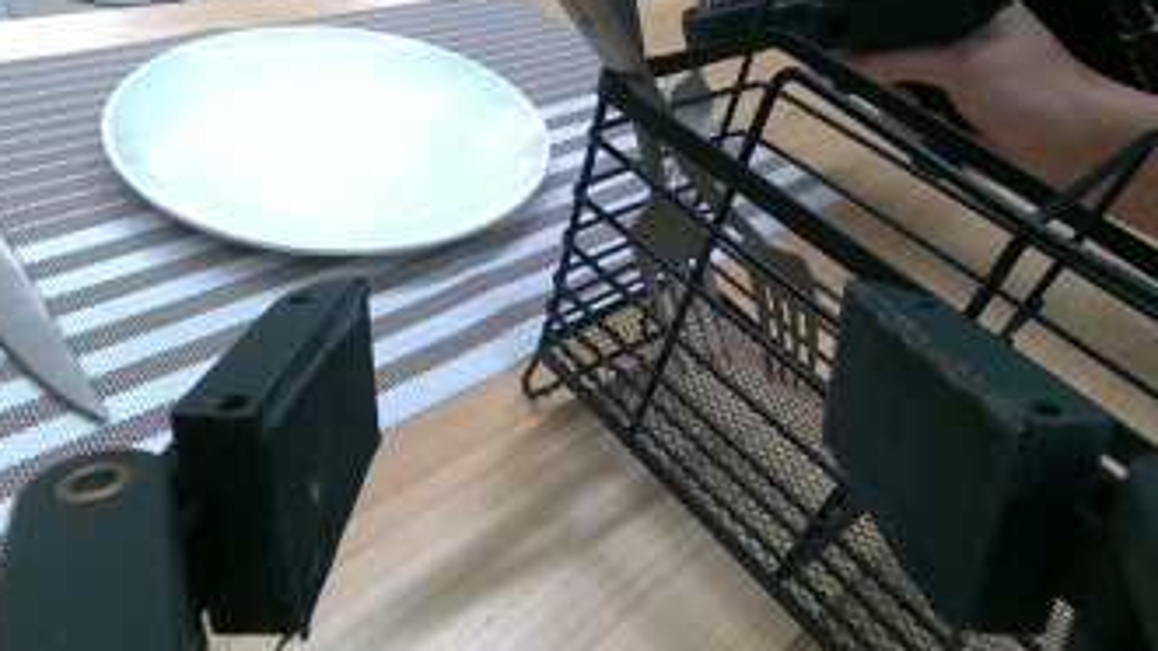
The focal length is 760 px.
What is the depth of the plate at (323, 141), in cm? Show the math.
Physical size ~ 19.5 cm
Edges: (103, 141), (547, 141)
Size in the image = 547 - 103 = 444 px
Depth = focal length * physical size / size in the image = 760 * 19.5 / 444 = 33.4 cm
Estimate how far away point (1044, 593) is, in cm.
7.6
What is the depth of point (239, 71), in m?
0.387
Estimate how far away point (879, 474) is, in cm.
9.4
